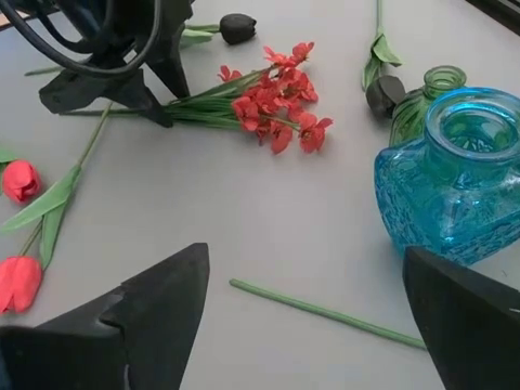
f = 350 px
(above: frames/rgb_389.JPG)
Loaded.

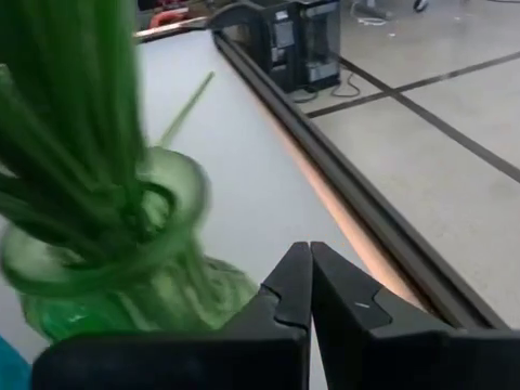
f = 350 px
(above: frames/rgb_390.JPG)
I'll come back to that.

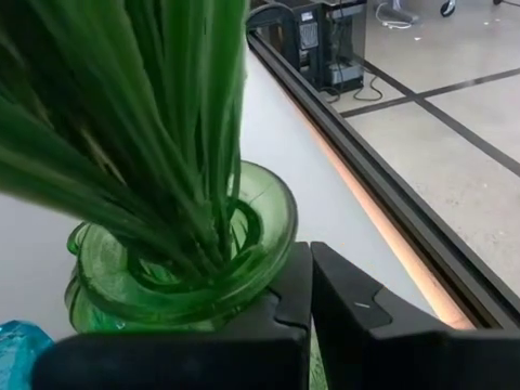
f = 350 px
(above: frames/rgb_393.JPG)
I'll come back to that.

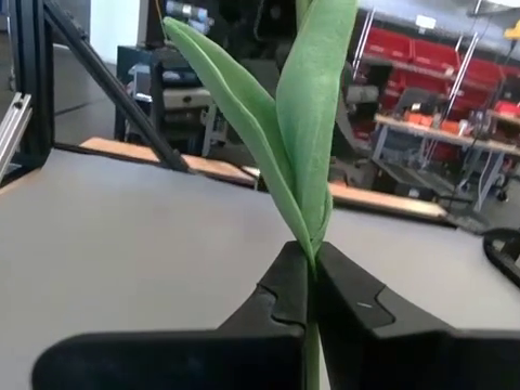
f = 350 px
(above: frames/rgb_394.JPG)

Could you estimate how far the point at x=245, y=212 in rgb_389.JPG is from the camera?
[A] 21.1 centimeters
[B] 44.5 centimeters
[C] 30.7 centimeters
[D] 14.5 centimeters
[C]
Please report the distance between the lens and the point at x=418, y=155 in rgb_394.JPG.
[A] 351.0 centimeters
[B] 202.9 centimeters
[A]
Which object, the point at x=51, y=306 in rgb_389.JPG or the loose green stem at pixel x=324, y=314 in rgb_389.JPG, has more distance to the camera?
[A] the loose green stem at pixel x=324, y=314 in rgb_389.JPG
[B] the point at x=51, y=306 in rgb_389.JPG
[B]
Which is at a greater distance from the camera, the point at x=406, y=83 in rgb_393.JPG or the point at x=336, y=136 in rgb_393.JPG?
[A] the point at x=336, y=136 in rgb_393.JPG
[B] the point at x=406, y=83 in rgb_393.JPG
[B]
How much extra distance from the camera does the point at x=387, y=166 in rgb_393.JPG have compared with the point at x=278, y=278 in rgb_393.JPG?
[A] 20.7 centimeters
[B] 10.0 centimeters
[A]
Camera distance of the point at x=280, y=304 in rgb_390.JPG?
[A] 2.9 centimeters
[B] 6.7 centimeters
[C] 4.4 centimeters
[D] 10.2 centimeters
[B]
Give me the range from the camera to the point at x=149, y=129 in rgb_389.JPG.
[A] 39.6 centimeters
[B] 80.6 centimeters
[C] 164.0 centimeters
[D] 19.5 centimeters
[A]
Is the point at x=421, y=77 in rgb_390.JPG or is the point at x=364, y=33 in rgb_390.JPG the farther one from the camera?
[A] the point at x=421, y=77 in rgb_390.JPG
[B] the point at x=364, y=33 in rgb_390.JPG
[B]
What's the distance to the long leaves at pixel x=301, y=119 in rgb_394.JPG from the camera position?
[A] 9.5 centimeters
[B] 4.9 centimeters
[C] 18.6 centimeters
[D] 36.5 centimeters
[A]
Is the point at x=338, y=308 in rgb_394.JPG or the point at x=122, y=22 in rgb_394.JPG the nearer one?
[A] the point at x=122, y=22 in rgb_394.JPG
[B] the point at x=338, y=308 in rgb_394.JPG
[B]
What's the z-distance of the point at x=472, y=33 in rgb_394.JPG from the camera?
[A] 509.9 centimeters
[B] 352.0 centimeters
[B]
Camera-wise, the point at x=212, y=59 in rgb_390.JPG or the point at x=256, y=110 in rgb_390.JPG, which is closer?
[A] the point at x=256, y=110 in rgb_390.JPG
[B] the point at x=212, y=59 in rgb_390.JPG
[A]
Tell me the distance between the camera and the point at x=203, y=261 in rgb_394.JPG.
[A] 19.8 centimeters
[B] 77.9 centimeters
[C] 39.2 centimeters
[C]
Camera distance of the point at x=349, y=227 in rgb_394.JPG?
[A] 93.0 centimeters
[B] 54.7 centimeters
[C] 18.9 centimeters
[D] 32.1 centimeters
[B]
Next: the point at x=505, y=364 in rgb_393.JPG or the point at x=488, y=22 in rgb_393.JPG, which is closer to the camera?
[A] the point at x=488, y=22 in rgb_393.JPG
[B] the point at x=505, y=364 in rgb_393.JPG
[B]
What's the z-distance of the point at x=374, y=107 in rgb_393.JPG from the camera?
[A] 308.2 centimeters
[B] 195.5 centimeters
[B]
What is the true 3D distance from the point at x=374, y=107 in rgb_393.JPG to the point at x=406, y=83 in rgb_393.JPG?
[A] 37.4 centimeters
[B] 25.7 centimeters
[A]
